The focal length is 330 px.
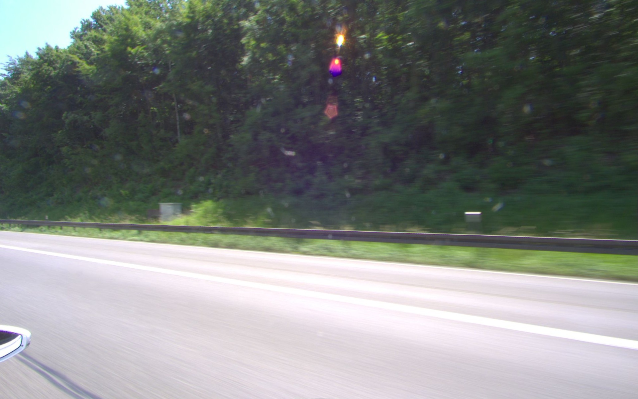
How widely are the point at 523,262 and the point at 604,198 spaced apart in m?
5.09

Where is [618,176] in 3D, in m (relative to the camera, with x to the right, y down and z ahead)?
(10.06, -0.94, 10.97)

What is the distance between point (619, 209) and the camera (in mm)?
9637

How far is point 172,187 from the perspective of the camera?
88.6 ft

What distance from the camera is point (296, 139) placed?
2303 centimetres

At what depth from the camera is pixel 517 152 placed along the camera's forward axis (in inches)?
563

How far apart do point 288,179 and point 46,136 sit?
44477mm

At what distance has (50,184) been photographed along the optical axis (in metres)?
41.1

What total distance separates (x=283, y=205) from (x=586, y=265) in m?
11.9

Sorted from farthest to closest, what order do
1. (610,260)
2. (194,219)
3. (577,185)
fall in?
(194,219), (577,185), (610,260)

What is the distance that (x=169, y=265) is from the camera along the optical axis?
8578 millimetres

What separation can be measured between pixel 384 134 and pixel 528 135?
22.9 feet

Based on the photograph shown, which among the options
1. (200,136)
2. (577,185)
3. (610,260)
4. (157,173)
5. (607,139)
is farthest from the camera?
(157,173)

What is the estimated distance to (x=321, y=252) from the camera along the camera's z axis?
34.2 ft

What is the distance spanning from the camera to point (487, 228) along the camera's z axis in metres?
10.8

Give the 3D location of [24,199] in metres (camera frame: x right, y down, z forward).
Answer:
(-33.77, -0.71, 37.29)

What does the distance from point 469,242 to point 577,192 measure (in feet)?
18.6

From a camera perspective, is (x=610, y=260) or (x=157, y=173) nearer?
(x=610, y=260)

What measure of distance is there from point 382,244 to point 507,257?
3539 mm

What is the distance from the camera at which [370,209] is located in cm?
1402

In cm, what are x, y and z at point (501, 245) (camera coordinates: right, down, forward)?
(449, 95, 804)

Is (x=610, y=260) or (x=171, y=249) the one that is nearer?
(x=610, y=260)

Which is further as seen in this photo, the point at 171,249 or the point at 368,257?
the point at 171,249
